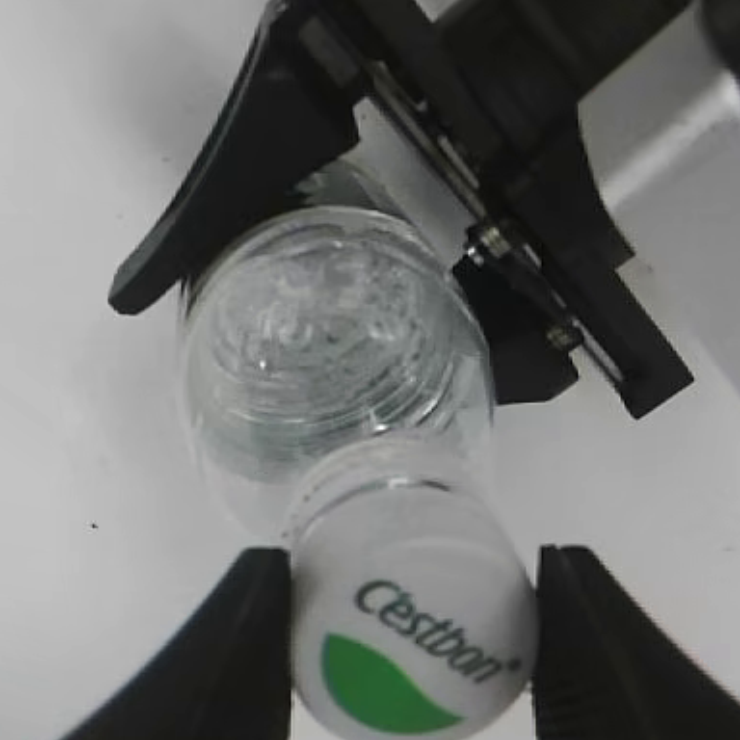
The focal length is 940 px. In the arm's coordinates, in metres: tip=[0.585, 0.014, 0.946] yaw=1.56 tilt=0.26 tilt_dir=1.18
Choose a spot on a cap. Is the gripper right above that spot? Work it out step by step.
Cap: at (411, 642)
Spot straight below the gripper: (417, 621)
Gap right in the image: about -0.001 m
Gap up in the image: about -0.001 m
Image right, in the arm's axes = (cos(yaw), sin(yaw)) = (cos(1.56), sin(1.56)) = (0.011, 1.000)
Image up, in the arm's axes = (-sin(yaw), cos(yaw)) = (-1.000, 0.011)
Move = gap right * image right + gap up * image up = -0.001 * (0.011, 1.000) + (-0.001) * (-1.000, 0.011) = (0.001, -0.001) m
New position = tip + move = (0.585, 0.014) + (0.001, -0.001) = (0.586, 0.013) m
Length of the move = sqrt(0.001^2 + (-0.001)^2) = 0.001 m
Lined up (within 0.02 m)? 0.001 < 0.02, so yes
